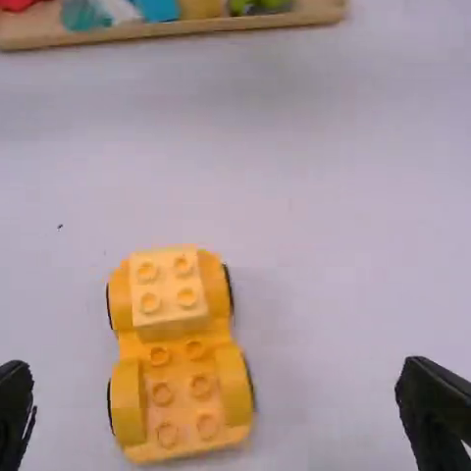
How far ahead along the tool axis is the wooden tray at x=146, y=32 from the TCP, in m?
0.354 metres
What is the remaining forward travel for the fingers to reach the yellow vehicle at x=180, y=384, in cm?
5.0 centimetres
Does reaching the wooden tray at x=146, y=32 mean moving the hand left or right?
Left
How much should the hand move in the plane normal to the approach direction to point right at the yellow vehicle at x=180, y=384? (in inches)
Left by 0.6 inches, down by 2.1 inches
